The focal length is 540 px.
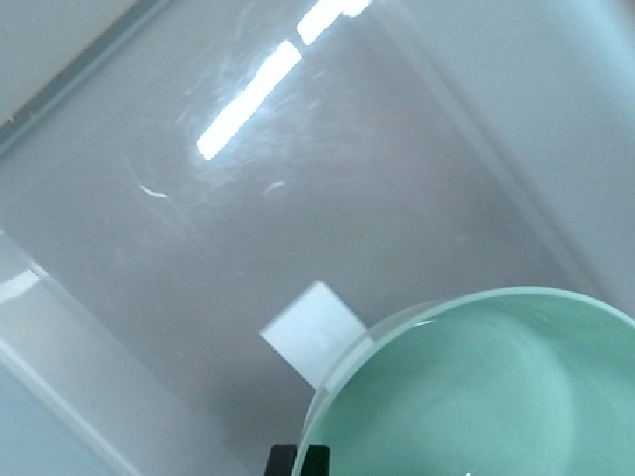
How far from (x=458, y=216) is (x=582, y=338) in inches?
3.13

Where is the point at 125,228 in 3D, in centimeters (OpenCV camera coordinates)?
(-7.8, -0.3, 22.4)

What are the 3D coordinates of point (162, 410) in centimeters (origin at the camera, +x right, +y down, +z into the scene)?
(-6.8, 7.6, 23.4)

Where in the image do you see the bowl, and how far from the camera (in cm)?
(511, 436), 18.3 cm

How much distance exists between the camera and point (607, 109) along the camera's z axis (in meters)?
0.22

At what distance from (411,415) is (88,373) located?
139mm

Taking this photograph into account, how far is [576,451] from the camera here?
17.5 centimetres

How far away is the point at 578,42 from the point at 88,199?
20.8 cm

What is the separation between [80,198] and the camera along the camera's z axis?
22.2 cm

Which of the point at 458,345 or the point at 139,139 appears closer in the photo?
the point at 458,345

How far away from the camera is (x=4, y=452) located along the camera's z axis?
0.23 m

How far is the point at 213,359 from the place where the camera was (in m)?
0.23

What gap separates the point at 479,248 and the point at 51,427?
201 millimetres

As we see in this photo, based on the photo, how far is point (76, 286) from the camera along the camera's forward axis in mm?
227

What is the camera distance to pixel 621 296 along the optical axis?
233mm

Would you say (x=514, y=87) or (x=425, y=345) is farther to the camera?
(x=514, y=87)

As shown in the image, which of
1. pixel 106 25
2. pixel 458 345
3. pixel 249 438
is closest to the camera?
pixel 458 345

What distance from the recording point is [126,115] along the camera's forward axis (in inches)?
8.59
